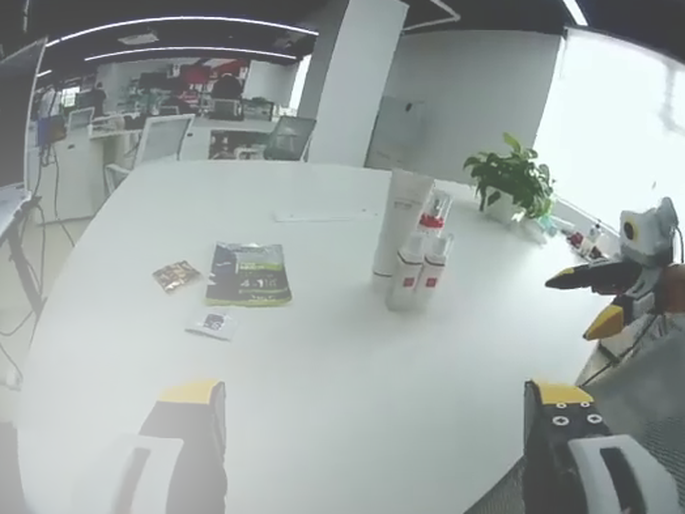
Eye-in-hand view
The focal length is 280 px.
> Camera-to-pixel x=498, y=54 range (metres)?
2.01 metres.
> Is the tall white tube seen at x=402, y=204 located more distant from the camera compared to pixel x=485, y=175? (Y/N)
N.
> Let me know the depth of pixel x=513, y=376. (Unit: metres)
0.29 metres.
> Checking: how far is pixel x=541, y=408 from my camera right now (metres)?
0.07 metres.
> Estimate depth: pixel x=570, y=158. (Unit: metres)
1.68 metres.
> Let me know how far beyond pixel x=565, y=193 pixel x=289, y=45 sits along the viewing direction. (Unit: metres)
2.53 metres.
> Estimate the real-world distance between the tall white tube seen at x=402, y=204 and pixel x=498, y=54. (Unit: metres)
3.10 metres.
